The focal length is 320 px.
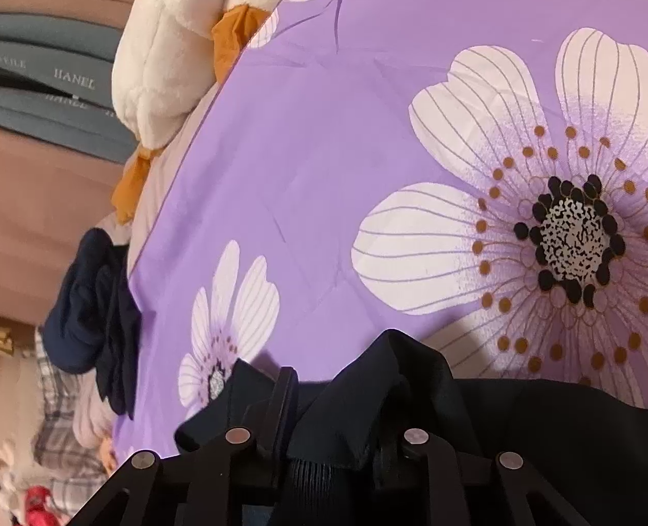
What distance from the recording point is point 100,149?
0.845 m

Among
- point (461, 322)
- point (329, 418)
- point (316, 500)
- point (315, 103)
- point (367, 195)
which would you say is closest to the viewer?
point (316, 500)

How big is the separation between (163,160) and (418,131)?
0.419 m

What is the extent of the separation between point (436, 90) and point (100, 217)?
127.6 cm

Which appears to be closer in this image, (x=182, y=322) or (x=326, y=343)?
(x=326, y=343)

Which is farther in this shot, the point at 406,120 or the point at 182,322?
the point at 182,322

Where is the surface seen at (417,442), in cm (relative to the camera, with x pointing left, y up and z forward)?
(-2.5, -4.7, 7.2)

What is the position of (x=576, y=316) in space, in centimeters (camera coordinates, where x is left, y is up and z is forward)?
(-9.0, -1.7, 8.5)

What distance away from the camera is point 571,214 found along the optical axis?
0.315ft

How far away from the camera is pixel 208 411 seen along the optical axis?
23.5cm

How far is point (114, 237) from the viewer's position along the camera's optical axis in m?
0.657

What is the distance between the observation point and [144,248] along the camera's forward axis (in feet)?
1.336

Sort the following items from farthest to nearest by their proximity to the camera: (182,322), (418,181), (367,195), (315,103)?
(182,322) > (315,103) > (367,195) > (418,181)

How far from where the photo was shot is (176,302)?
0.397 meters

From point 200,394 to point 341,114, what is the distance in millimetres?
293

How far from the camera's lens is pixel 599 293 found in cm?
8.1

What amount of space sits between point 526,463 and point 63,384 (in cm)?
140.4

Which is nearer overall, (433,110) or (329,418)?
(329,418)

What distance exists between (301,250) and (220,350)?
0.134m

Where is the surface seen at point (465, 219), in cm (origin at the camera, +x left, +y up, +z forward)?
(-6.4, 2.1, 13.4)

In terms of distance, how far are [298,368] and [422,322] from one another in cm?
9.0

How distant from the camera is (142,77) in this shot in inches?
14.05

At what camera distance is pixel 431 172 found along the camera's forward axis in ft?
0.509
